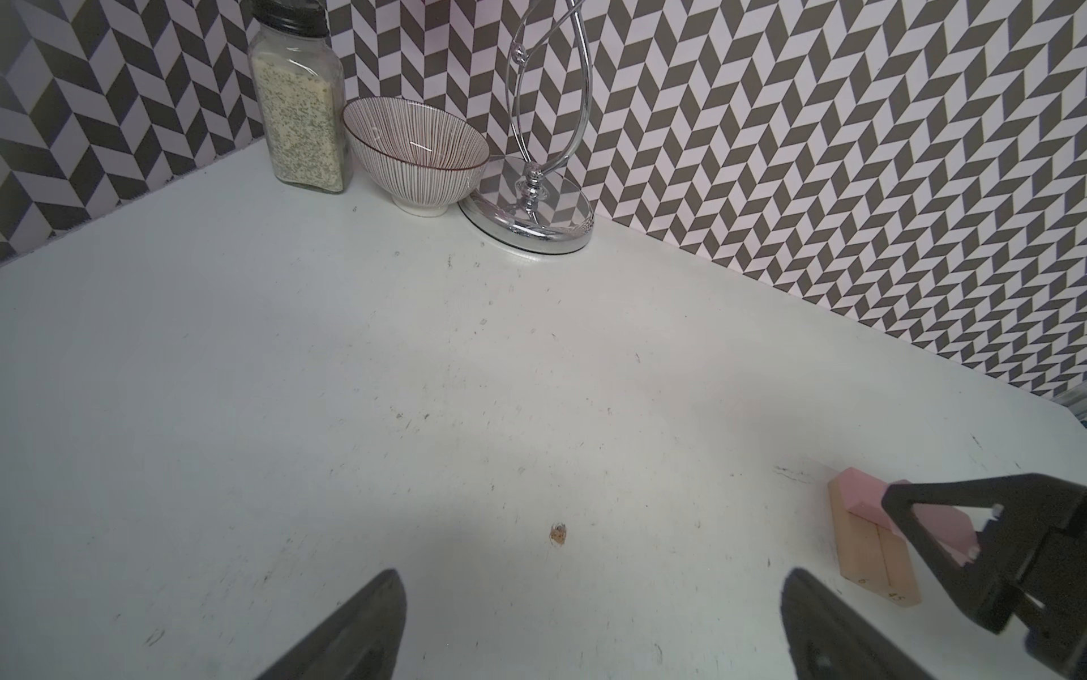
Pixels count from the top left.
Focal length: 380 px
<question>If a crop mistakenly cut the spice jar out of the photo, which half was removed, left or right? Answer in JSON.</question>
<answer>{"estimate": "left"}</answer>
<question>Would pulling the spice jar to the left bring it closer to the centre of the photo? Answer in JSON.</question>
<answer>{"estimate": "no"}</answer>
